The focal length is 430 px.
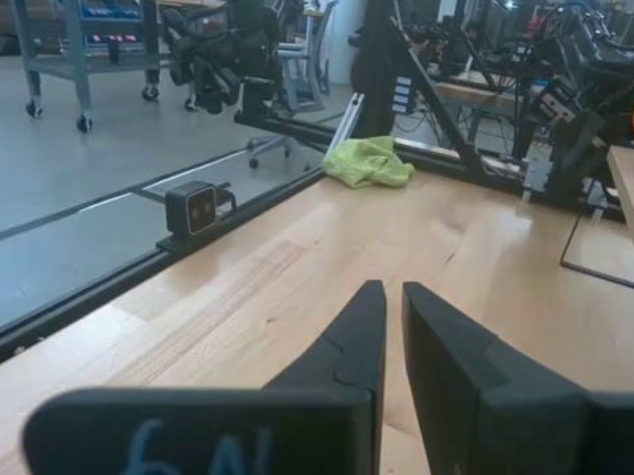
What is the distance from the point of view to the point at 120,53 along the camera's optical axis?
11.731 ft

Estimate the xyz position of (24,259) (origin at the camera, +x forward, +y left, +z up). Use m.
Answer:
(1.854, 1.208, -0.090)

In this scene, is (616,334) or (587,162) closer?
(616,334)

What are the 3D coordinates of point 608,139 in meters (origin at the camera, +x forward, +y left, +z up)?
(0.488, -0.345, 0.117)

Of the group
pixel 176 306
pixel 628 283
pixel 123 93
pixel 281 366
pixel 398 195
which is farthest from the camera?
pixel 123 93

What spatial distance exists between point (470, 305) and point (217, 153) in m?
3.064

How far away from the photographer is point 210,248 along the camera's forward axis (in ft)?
1.474

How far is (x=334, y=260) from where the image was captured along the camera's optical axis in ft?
1.487

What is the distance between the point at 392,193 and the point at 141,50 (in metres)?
3.645

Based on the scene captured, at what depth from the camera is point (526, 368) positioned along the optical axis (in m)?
0.064

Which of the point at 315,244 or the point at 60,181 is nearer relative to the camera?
the point at 315,244

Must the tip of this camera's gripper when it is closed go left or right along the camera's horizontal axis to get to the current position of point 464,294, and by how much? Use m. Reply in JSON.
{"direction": "right", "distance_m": 0.129}

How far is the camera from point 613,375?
337mm

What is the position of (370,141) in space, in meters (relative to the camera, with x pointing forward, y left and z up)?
(0.716, -0.090, 0.159)

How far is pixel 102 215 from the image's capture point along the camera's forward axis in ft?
7.401

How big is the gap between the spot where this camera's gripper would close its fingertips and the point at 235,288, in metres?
0.301

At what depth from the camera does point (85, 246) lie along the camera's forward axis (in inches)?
78.22

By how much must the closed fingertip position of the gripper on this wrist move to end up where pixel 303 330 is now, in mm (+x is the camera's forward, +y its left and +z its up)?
(242, 28, -56)

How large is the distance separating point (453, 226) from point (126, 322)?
40.1 cm

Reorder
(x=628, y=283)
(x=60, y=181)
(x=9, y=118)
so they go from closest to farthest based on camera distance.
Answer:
1. (x=628, y=283)
2. (x=60, y=181)
3. (x=9, y=118)

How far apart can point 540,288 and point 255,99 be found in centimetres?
66.6

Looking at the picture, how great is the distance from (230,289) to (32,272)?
1.750 meters

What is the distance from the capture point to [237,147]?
3432 millimetres

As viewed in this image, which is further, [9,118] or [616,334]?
[9,118]

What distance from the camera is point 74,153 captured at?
117.02 inches

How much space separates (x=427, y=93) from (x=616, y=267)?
391 mm

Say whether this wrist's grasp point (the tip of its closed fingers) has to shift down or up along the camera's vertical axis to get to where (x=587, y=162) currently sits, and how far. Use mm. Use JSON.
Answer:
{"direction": "up", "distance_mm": 109}
